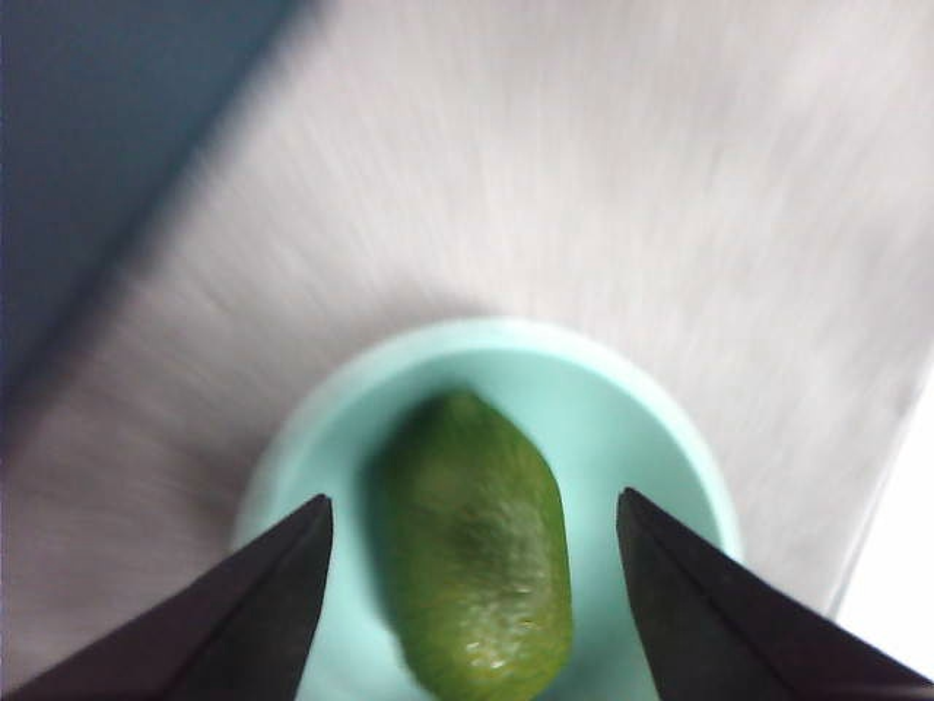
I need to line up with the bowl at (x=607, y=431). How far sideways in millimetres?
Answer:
right: 36 mm
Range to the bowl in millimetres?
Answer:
190 mm
